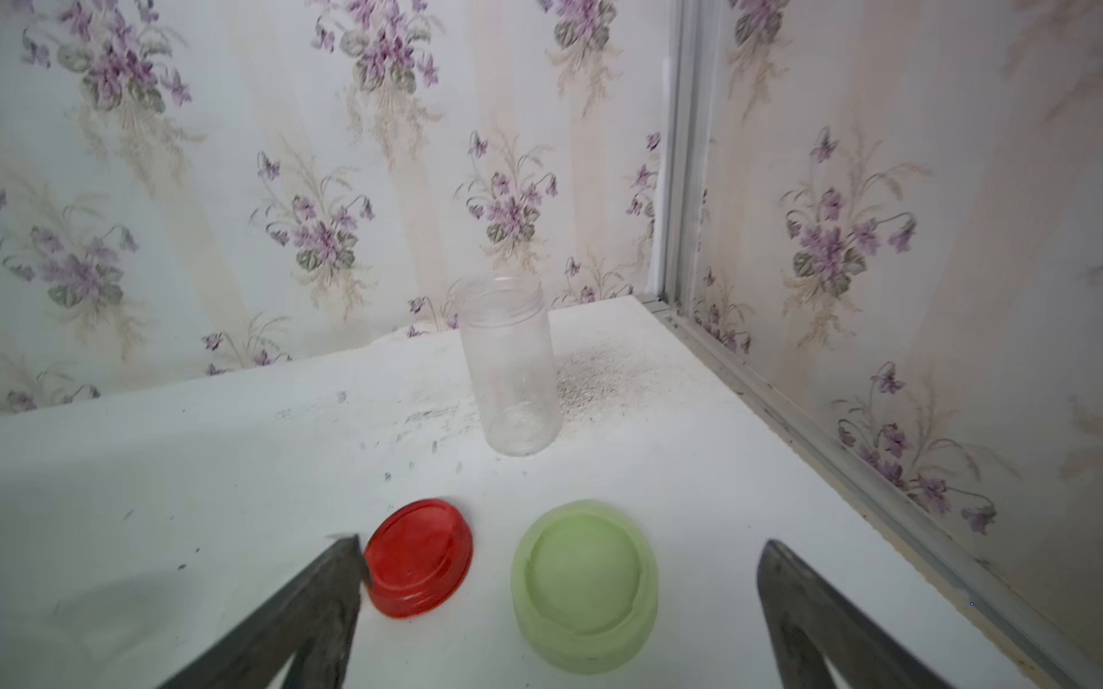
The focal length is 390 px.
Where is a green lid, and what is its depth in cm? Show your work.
Position in the image: (583, 584)
Edge pixels: (511, 587), (657, 587)
Size in pixels = 657 - 511 = 146 px
True size: about 7.8 cm
Distance from the camera = focal length * true size / size in pixels = 390 * 7.8 / 146 = 20.8 cm
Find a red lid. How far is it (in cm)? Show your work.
Position in the image: (419, 546)
Edge pixels: (385, 520), (447, 597)
Size in pixels = sqrt((447 - 385)^2 + (597 - 520)^2) = 99 px
True size: about 6.2 cm
Distance from the camera = focal length * true size / size in pixels = 390 * 6.2 / 99 = 24.4 cm
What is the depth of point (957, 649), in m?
0.184
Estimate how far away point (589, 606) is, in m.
0.204
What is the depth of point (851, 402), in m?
0.346
